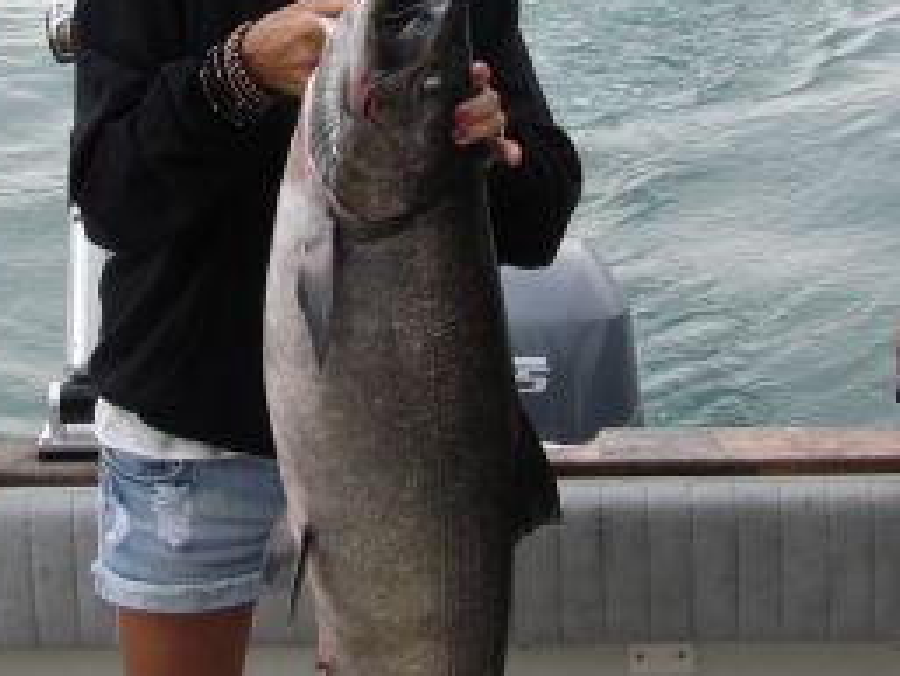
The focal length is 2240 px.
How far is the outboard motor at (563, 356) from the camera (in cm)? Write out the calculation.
Opposite edges: (564, 245), (591, 440)
Physical span: about 33.8 cm
Span in the image = sqrt((591 - 564)^2 + (440 - 245)^2) = 197 px
Distance from the camera = focal length * physical span / span in the image = 2240 * 33.8 / 197 = 384.3 cm
